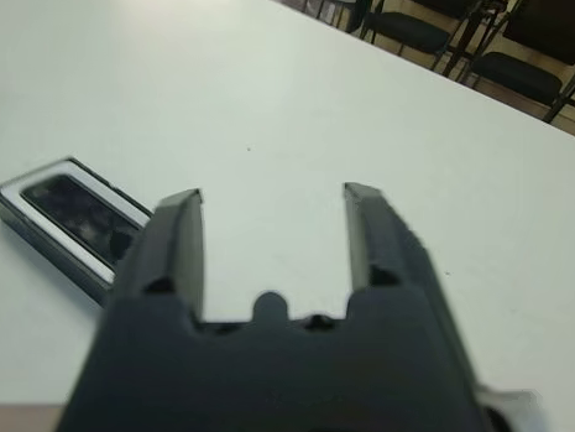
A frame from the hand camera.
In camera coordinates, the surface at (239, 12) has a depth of 57.6 cm.
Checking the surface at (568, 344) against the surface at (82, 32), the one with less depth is the surface at (568, 344).
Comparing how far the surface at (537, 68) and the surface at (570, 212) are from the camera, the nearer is the surface at (570, 212).
